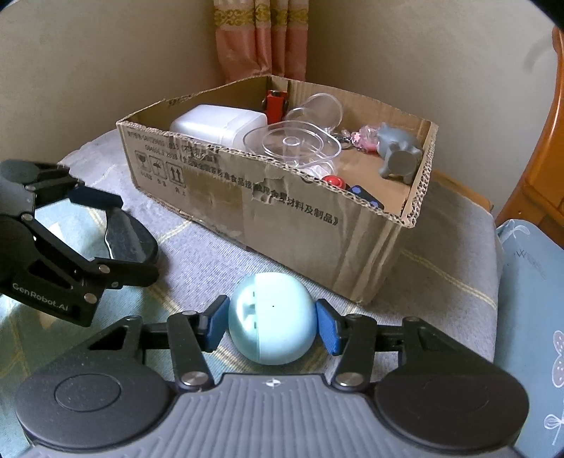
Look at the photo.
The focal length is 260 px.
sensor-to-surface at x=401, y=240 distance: 11.7 cm
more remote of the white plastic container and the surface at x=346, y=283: the white plastic container
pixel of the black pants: no black pants in view
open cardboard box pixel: x=317, y=225
